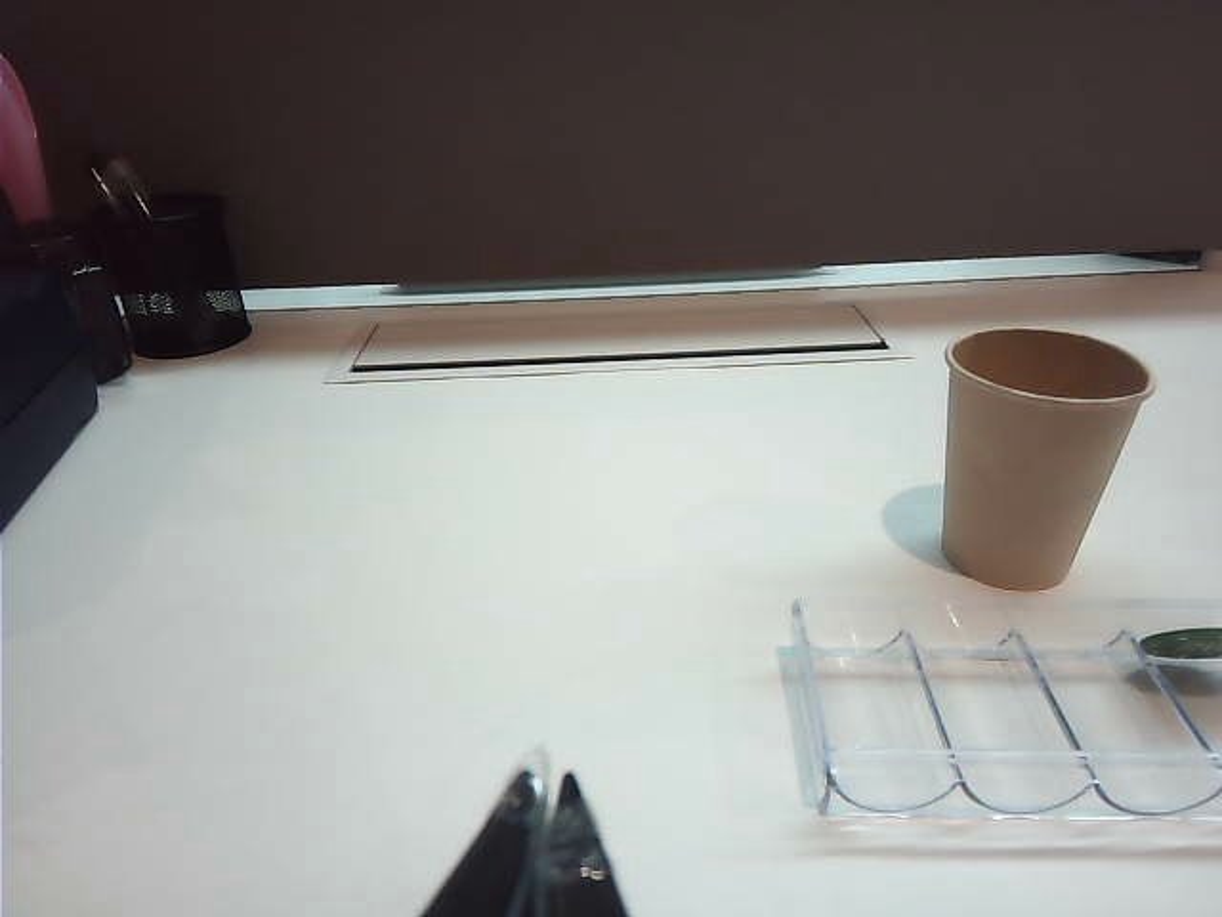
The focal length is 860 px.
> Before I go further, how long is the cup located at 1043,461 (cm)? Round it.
11 cm
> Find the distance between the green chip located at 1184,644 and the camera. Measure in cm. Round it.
31 cm
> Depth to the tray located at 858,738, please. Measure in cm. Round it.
30 cm
